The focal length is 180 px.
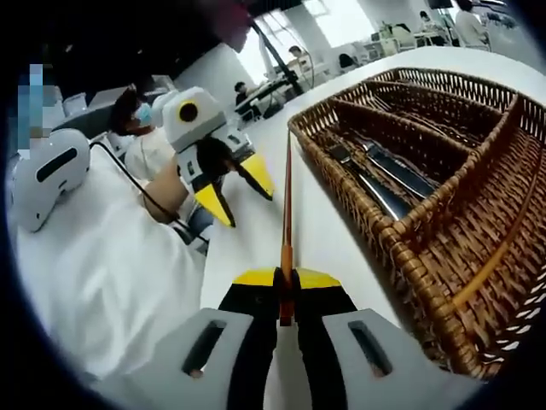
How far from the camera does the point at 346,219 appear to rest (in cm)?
15.1

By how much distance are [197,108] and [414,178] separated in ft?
0.77

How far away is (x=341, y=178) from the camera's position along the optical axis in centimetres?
11.2

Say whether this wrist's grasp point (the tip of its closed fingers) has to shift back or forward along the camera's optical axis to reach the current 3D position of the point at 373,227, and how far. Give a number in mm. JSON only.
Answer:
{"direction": "back", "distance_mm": 51}

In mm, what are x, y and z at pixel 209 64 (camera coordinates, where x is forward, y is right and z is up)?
(3163, -1695, 2899)

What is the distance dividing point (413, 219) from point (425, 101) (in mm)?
195

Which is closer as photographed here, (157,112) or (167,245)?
(157,112)

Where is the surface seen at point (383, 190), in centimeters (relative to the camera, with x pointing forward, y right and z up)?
(14.0, 8.6, 0.0)

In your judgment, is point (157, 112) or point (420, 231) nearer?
point (420, 231)

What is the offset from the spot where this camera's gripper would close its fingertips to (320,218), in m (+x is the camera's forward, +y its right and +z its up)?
(0.042, 0.024, 0.029)

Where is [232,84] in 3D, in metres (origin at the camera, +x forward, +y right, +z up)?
(3.570, -1.180, 2.476)

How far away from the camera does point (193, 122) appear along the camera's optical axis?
0.19 metres

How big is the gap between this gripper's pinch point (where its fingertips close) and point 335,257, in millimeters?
30

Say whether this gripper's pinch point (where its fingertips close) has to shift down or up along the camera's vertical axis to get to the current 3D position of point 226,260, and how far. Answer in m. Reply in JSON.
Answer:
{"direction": "down", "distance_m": 0.026}

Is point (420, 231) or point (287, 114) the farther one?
point (287, 114)

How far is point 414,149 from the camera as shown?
0.431ft

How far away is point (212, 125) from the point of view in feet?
0.67

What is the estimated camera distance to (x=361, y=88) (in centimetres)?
26.2

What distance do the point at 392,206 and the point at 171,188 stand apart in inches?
14.61

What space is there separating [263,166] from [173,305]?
7.39 inches

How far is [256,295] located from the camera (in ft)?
0.23

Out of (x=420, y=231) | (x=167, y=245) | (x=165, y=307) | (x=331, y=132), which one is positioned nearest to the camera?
(x=420, y=231)

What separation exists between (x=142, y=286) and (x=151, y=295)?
0.051ft

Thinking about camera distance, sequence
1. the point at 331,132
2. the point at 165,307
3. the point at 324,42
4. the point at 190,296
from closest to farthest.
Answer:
the point at 165,307
the point at 190,296
the point at 331,132
the point at 324,42

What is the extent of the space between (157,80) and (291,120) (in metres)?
3.95

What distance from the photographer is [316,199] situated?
193mm

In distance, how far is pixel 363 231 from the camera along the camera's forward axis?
0.12m
